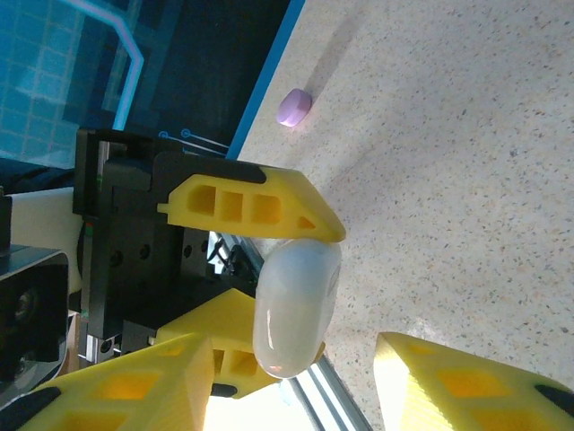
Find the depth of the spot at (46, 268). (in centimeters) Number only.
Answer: 10
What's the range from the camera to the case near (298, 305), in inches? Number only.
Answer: 4
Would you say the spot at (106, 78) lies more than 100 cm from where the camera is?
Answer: no
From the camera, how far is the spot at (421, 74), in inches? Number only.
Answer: 15
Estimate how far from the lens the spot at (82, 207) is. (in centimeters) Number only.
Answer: 13
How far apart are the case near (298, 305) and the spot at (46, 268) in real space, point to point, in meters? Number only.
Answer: 0.07
